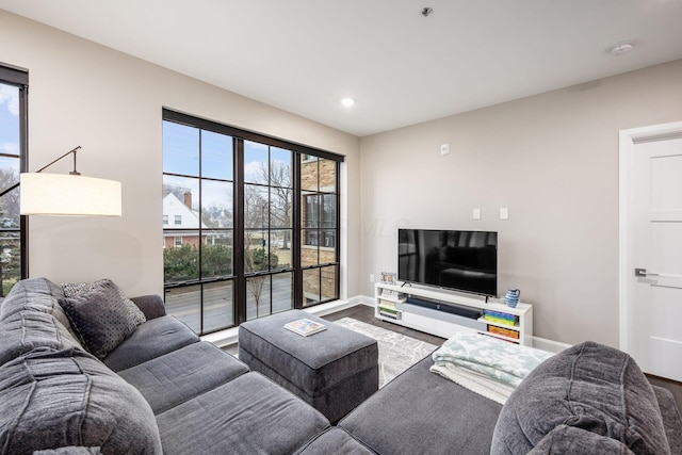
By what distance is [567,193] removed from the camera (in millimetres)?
2924

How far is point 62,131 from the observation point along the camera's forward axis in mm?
2182

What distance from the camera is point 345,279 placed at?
4504 millimetres

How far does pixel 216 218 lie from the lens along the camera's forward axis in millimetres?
3135

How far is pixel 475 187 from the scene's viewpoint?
3520 millimetres

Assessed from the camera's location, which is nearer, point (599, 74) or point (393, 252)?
point (599, 74)

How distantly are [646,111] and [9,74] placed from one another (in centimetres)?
485

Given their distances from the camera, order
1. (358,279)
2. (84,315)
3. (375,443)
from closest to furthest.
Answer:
(375,443) → (84,315) → (358,279)

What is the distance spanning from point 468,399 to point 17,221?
119 inches

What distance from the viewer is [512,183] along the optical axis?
3.26 metres

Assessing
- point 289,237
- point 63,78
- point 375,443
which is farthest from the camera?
point 289,237

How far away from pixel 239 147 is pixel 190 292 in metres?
1.58

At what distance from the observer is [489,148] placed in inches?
134

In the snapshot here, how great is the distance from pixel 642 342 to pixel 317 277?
3.39 meters

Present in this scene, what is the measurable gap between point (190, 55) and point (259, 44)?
632 millimetres

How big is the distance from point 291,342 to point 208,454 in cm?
99

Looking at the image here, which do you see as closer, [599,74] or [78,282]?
[78,282]

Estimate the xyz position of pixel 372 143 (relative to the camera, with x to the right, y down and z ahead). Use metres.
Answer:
(0.47, -1.27, 4.55)

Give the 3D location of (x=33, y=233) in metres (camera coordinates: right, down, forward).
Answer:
(-2.11, 0.04, 2.07)

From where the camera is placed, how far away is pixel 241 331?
239 cm

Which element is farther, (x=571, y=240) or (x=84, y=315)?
(x=571, y=240)

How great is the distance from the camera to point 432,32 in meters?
2.11

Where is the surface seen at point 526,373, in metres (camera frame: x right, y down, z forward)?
(0.90, 0.70, 1.46)
